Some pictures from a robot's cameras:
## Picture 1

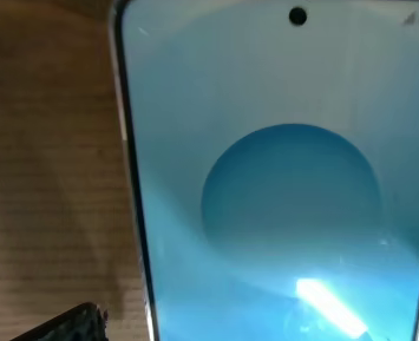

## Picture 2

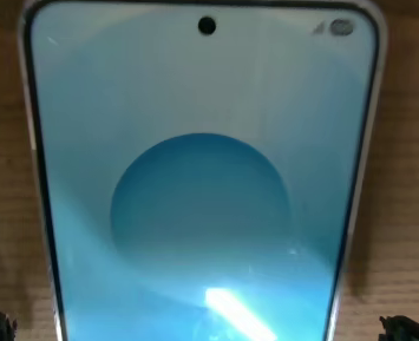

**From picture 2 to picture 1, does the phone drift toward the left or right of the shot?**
right

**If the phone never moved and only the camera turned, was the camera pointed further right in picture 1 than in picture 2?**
no

